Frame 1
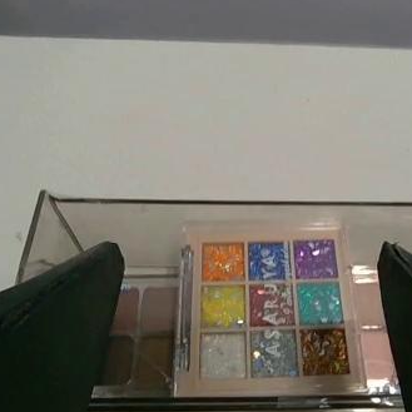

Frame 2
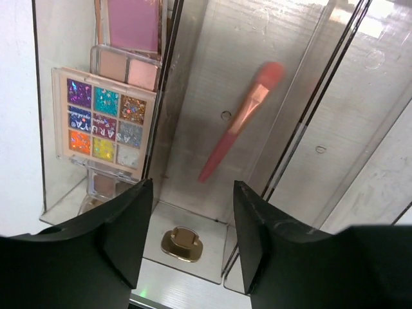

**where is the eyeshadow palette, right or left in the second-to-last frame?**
right

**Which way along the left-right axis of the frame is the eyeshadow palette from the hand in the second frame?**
left

